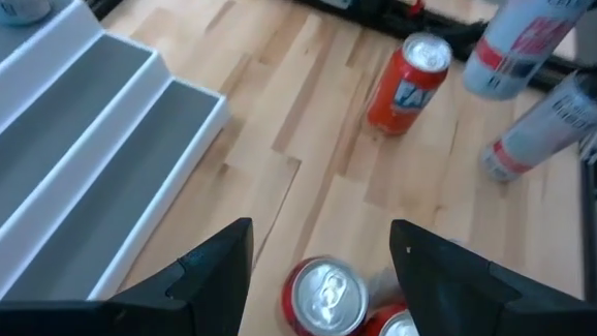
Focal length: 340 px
Question: distance camera the orange can @ x=406, y=84
Give it in centimeters. Leave out the unit.
Answer: 37.4

Question: Work out how far the orange can @ x=406, y=84 is from point x=446, y=293. Give it in centimeters. Leave out the unit.
Answer: 33.4

Question: Estimate how far from the lens point x=590, y=263 is. Give it in centimeters. Leave out the unit.
Answer: 40.5

Question: Is point x=446, y=293 more remote from the camera than point x=175, y=151? (Y/N)
Answer: N

